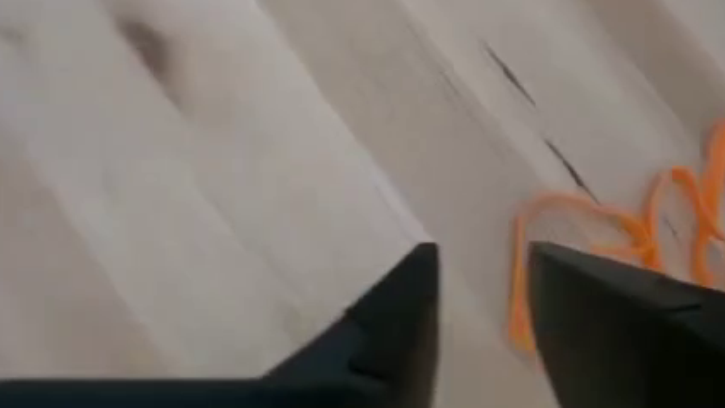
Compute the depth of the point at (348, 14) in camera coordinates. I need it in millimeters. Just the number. 198
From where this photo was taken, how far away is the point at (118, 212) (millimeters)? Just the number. 183
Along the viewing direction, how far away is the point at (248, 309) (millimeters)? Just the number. 177
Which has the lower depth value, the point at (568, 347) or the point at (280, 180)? point at (568, 347)
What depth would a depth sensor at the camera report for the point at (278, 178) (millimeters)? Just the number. 186
